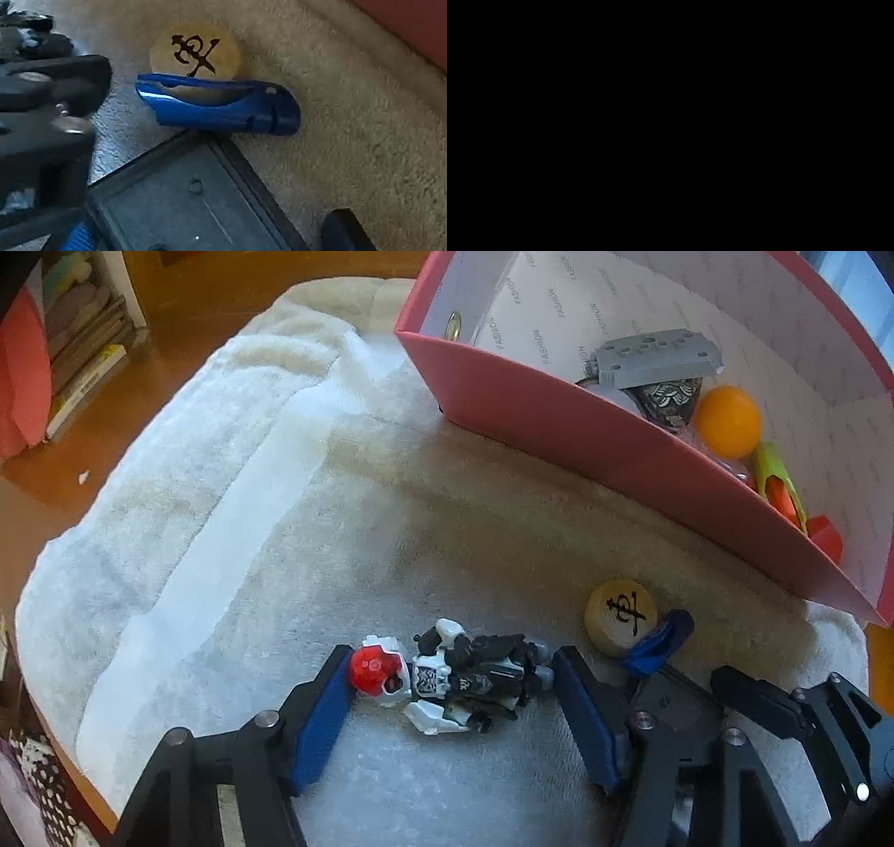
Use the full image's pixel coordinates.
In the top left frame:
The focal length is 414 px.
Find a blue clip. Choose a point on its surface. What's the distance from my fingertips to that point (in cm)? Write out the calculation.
Where the fingertips would meet: at (213, 223), depth ≈ 12.9 cm
Blue clip: at (221, 104), depth ≈ 11.7 cm
Ahead = object depth − fingertip depth = 11.7 − 12.9 = -1.2 cm
Right of the fingertips ≈ 0.2 cm
Down from the fingertips ≈ -3.8 cm
Straight-line distance = √(ahead² + right² + down²) = √((-1.2)² + 0.2² + (-3.8)²) = 4.0 cm
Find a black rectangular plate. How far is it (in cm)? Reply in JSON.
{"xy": [202, 250], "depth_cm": 11.0}
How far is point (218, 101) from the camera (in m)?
0.117
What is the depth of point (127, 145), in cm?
12.7
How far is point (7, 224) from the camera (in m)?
0.060
